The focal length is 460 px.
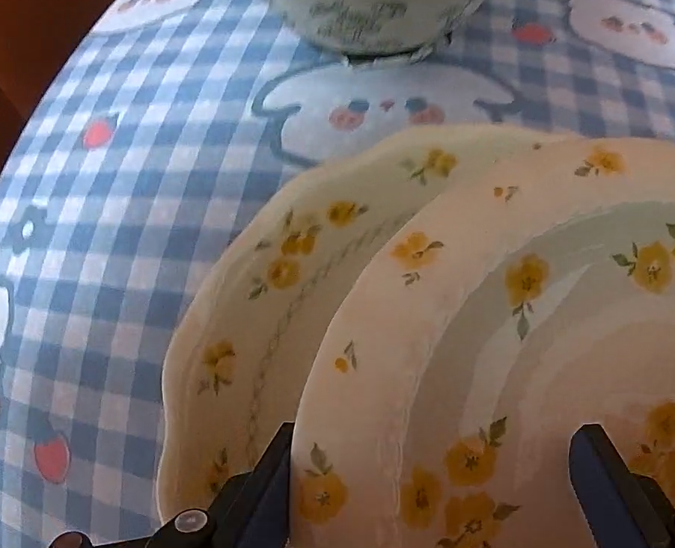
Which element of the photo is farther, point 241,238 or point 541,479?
point 241,238

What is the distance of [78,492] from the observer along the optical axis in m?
0.15

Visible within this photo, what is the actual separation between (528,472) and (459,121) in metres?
0.15

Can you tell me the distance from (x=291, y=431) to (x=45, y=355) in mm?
143

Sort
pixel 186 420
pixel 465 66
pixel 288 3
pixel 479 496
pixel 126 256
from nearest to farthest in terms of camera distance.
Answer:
pixel 479 496, pixel 186 420, pixel 288 3, pixel 126 256, pixel 465 66

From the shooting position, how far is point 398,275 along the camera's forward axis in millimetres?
114

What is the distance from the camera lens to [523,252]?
4.41 inches

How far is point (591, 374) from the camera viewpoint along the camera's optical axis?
4.45 inches

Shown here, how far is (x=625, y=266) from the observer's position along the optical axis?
0.12 m

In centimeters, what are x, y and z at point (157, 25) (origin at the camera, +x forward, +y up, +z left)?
(25.9, 16.3, 12.8)

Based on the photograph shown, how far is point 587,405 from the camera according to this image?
11.1cm

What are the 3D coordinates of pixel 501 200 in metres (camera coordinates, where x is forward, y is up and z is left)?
(0.118, 0.020, -0.043)

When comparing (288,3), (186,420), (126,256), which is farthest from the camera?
(126,256)

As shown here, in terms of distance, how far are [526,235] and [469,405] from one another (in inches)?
1.83

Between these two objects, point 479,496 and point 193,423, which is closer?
point 479,496

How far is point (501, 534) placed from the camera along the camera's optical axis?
0.324 ft

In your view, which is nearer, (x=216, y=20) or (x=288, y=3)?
(x=288, y=3)

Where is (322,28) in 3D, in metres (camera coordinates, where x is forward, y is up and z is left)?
(0.171, 0.101, 0.011)

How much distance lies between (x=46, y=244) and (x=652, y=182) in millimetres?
256

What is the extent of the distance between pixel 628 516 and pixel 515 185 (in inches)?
3.51

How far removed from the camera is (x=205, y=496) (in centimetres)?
12.0

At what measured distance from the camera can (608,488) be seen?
2.88 inches
